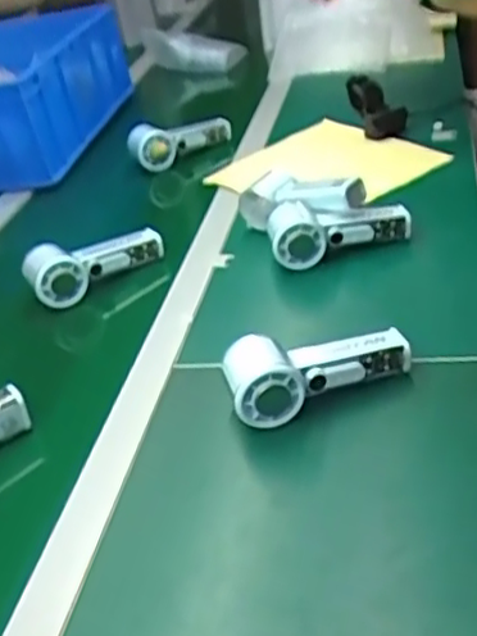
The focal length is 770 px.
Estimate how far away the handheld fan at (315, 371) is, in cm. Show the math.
Endpoints: (222, 372), (411, 365)
Actual size ≈ 15.2 cm
Size in pixels = √((411 − 222)² + (372 − 365)²) = 189 px
Distance = focal length × actual size ÷ size in pixels = 770 × 15.2 ÷ 189 = 61.9 cm
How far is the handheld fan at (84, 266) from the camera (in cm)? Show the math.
Endpoints: (36, 295), (155, 230)
Actual size ≈ 15.2 cm
Size in pixels = √((155 − 36)² + (295 − 230)²) = 136 px
Distance = focal length × actual size ÷ size in pixels = 770 × 15.2 ÷ 136 = 86.1 cm
